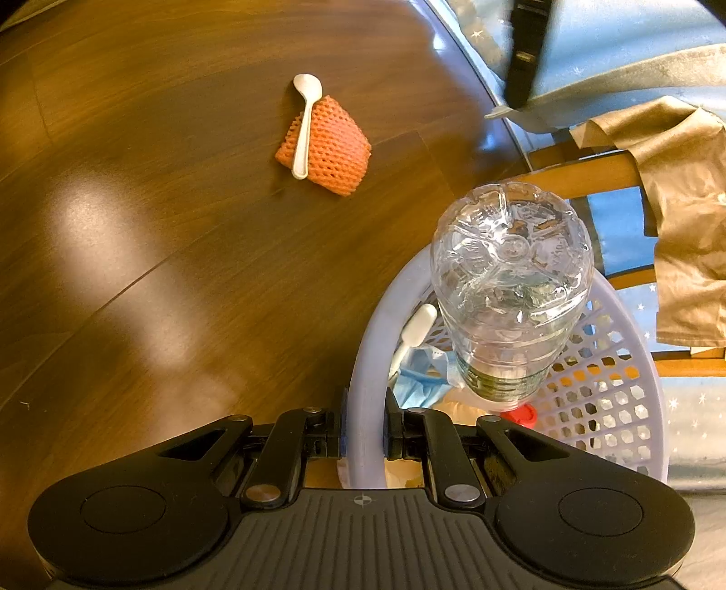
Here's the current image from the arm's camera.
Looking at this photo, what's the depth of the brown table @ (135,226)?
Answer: 0.205 m.
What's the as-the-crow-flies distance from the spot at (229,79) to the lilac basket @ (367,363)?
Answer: Close to 0.310 m.
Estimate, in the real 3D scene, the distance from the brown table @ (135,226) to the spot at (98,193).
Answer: I get 0.043 m.
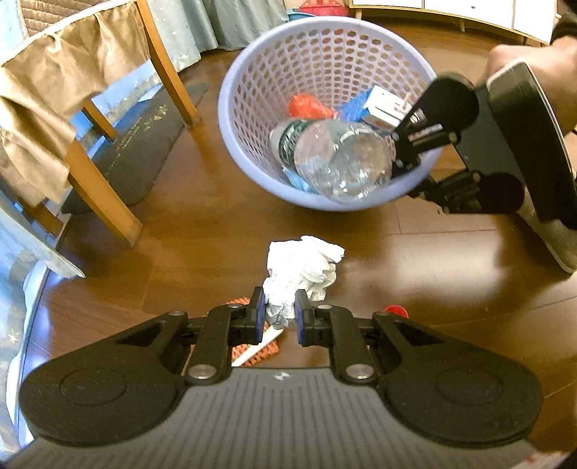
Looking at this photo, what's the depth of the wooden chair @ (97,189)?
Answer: 0.367 m.
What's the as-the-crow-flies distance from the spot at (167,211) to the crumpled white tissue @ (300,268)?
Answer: Close to 0.435 m.
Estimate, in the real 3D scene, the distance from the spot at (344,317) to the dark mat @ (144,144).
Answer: I get 0.786 m.
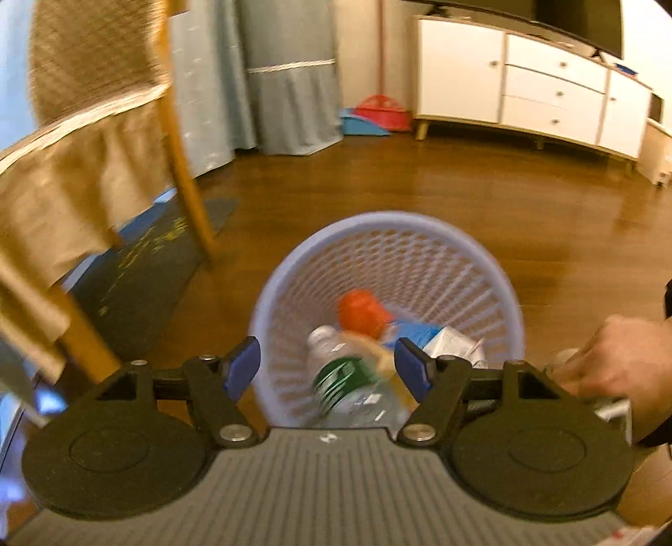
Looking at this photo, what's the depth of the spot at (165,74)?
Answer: 0.398 m.
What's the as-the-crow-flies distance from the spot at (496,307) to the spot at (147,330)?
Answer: Close to 0.592 m.
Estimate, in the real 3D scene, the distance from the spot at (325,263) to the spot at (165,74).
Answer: I get 0.423 m.
